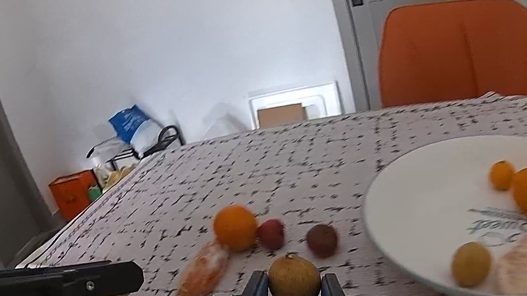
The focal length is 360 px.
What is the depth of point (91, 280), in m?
0.149
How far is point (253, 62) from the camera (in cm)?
176.0
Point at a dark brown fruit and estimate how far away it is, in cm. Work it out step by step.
Location: (322, 238)
Endpoints: (315, 226), (330, 255)
Apparent size = sqrt((330 - 315)**2 + (255 - 226)**2) = 33 px
Real size ~ 2.6 cm
Distance = focal length * real size / apparent size = 360 * 2.6 / 33 = 28.4 cm
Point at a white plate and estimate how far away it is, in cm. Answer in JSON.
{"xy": [435, 201], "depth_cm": 28.8}
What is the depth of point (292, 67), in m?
1.739
